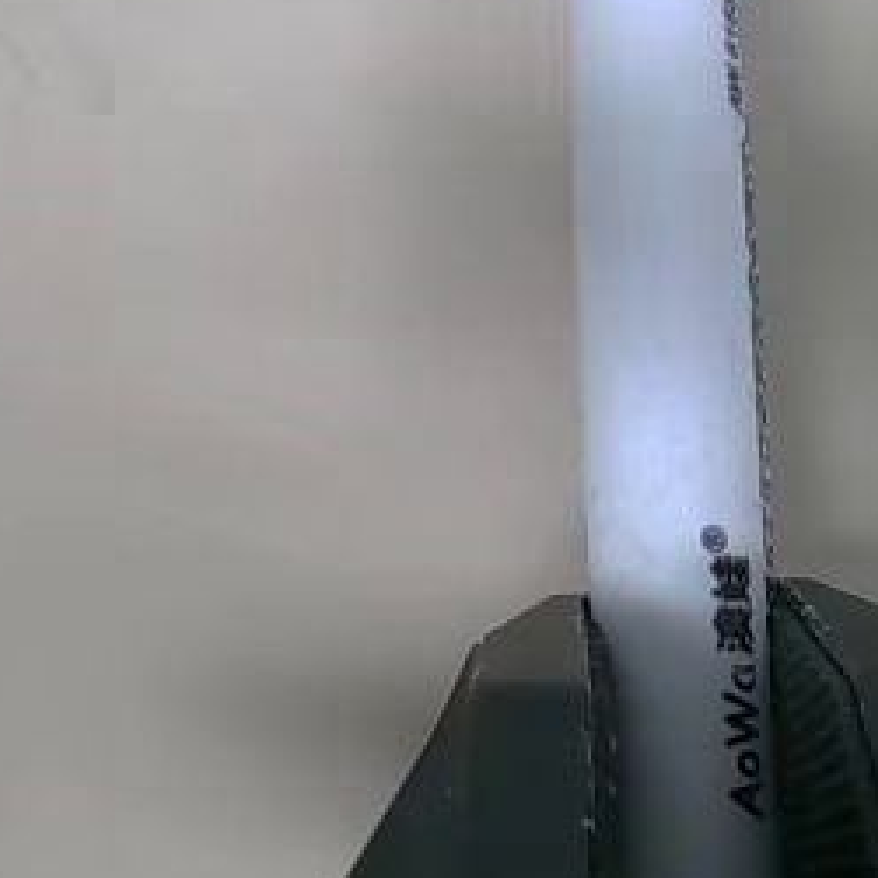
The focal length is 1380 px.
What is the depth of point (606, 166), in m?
0.103
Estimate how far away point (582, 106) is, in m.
0.106
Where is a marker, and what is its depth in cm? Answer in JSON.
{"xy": [659, 138], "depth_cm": 10.1}
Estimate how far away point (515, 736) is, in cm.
7.3
